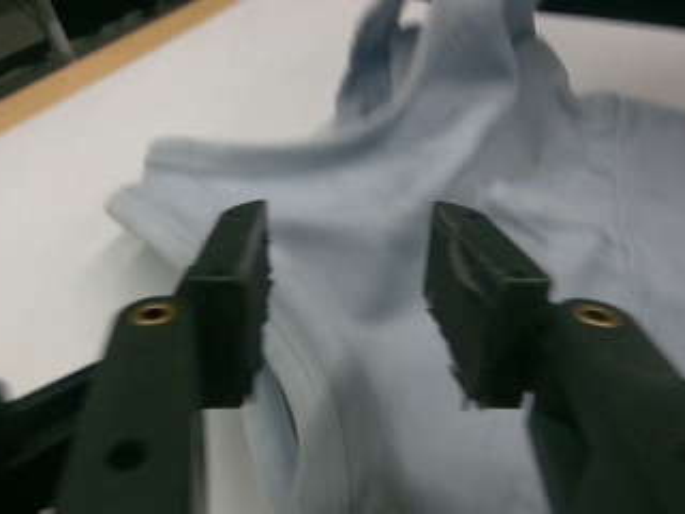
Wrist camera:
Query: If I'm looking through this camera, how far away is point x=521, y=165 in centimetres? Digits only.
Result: 26.8
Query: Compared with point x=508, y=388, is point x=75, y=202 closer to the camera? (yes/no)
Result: No.
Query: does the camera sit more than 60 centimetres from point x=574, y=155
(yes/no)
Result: No.
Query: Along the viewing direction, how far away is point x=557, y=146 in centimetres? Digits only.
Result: 28.7
